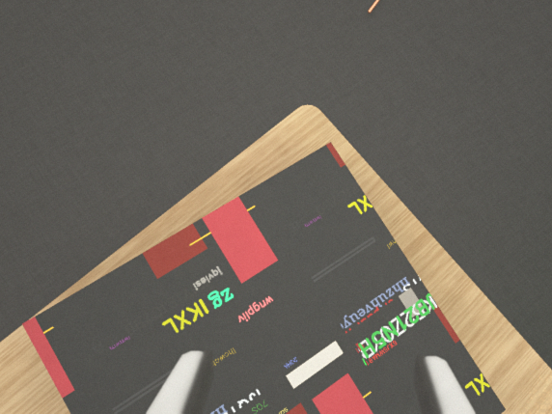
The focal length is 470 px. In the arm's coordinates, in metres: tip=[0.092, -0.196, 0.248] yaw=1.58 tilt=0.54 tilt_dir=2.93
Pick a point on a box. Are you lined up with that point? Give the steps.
Box: pixel (262, 310)
Where the gripper would land: (270, 308)
Error right in the picture ≈ -0.004 m
Error up in the picture ≈ -0.001 m
Picture right, in the arm's axes = (cos(yaw), sin(yaw)) = (cos(1.58), sin(1.58)) = (-0.009, 1.000)
Picture up, in the arm's axes = (-sin(yaw), cos(yaw)) = (-1.000, -0.009)
Move = error right · picture right + error up · picture up = -0.004 · (-0.009, 1.000) + (-0.001) · (-1.000, -0.009) = (0.001, -0.004) m
Goal = tip + move = (0.092, -0.196) + (0.001, -0.004) = (0.093, -0.200) m
Length of the move = √(0.001² + (-0.004)²) = 0.004 m
Lined up (within 0.02 m)? 0.004 < 0.02, so yes
